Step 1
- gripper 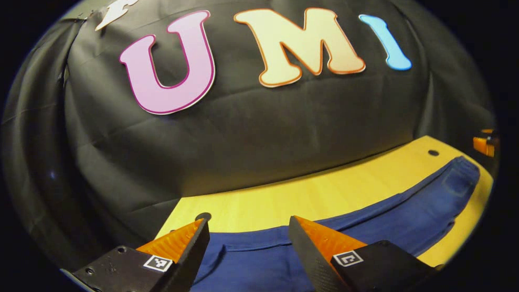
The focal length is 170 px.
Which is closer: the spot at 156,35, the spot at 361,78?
The spot at 156,35.

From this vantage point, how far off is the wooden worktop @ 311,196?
Around 42.4 centimetres.

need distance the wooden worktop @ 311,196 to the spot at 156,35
Around 70.5 centimetres.

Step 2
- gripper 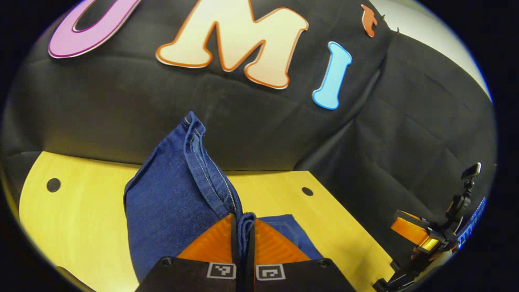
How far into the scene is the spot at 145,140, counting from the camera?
Around 34.8 centimetres.

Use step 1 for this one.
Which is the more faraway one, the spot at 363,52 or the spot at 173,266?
The spot at 363,52.

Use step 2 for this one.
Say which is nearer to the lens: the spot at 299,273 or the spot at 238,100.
The spot at 299,273.

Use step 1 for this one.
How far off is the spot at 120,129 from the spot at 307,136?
Around 63.5 centimetres.

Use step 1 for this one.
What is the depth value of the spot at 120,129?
Around 43.5 centimetres.

